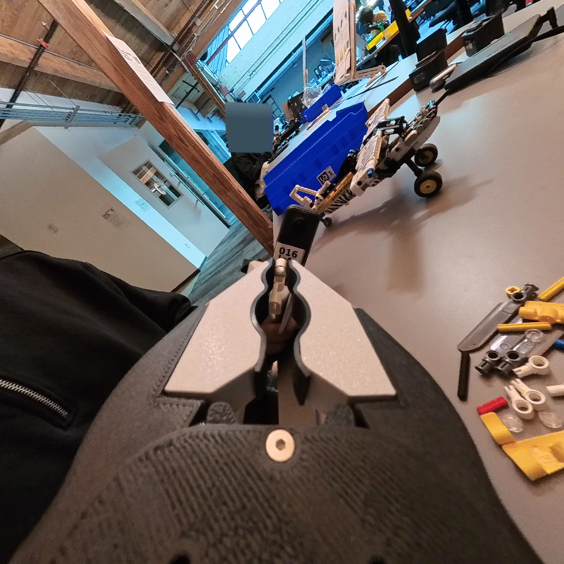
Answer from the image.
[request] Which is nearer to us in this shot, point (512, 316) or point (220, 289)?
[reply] point (512, 316)
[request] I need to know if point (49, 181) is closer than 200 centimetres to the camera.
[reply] no
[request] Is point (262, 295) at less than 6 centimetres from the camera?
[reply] no
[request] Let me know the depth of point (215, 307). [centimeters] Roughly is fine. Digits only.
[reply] 9
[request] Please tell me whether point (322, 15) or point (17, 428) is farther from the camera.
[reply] point (322, 15)
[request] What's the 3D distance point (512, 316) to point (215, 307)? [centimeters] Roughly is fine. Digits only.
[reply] 19
